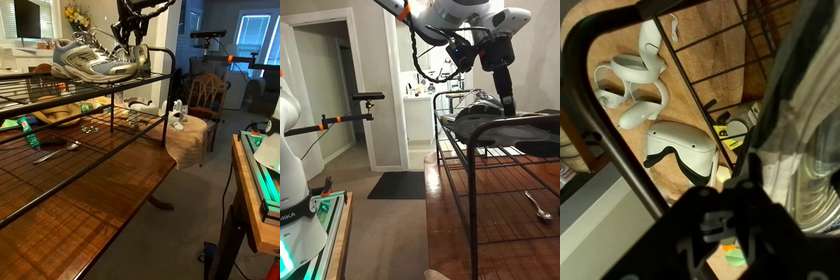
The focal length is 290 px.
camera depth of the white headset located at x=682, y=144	0.633 metres.
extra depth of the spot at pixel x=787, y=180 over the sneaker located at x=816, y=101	0.026 metres.
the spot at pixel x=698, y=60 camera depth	0.592 metres.
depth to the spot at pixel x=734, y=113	0.592 metres.
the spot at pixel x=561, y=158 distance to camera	1.754 metres.
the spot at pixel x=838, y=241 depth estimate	0.088 metres.
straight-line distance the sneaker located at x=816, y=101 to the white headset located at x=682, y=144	0.518 metres.
